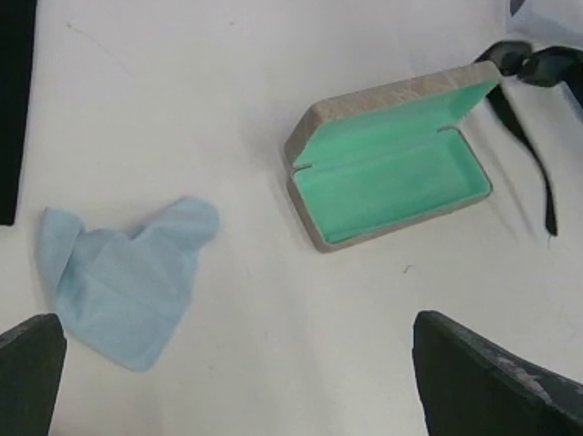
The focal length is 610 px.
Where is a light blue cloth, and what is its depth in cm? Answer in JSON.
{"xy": [118, 287], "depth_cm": 38.8}
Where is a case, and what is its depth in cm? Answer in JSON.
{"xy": [381, 162], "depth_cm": 47.9}
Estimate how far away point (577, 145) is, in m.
0.543
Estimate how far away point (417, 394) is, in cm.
41.5
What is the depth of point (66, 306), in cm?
38.0
